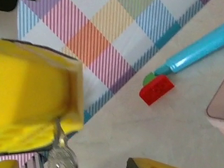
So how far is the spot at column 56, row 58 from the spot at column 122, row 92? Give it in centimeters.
Roughly 56.6 centimeters.

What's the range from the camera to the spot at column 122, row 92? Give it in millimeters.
Roughly 685 millimeters.

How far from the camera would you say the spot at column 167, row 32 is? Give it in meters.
Roughly 0.791 meters.

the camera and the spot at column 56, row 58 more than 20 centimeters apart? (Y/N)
N.

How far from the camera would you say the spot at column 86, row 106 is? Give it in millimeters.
Roughly 769 millimeters.

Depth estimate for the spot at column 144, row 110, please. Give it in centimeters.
Roughly 58.1 centimeters.

